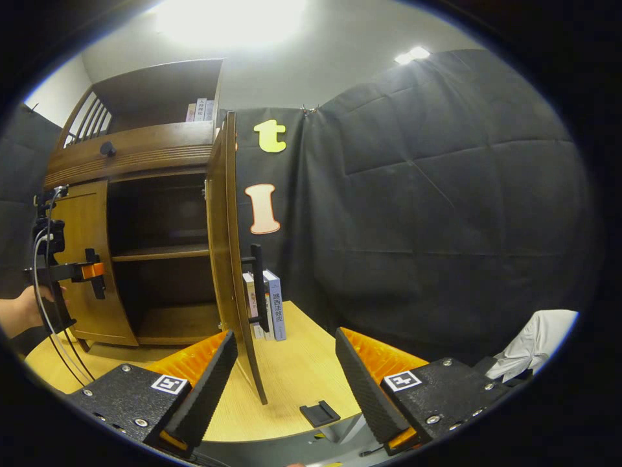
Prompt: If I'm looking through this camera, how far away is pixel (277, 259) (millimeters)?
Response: 1156

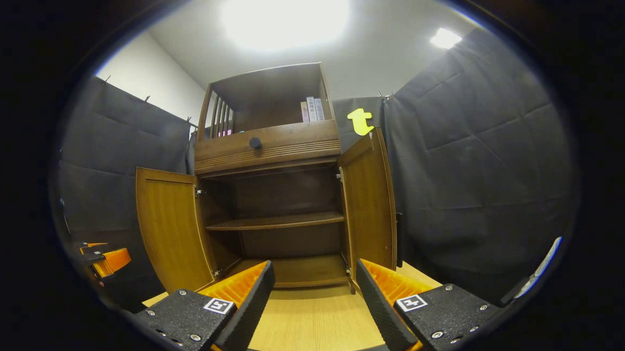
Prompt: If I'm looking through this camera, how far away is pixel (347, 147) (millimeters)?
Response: 1221

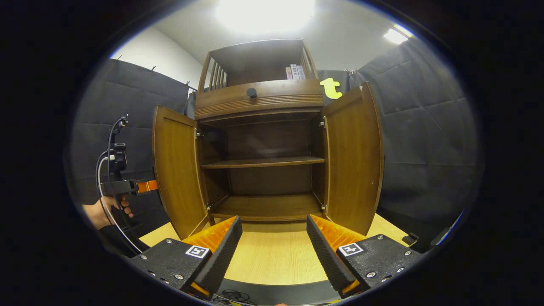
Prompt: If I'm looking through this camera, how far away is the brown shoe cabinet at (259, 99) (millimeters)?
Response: 467

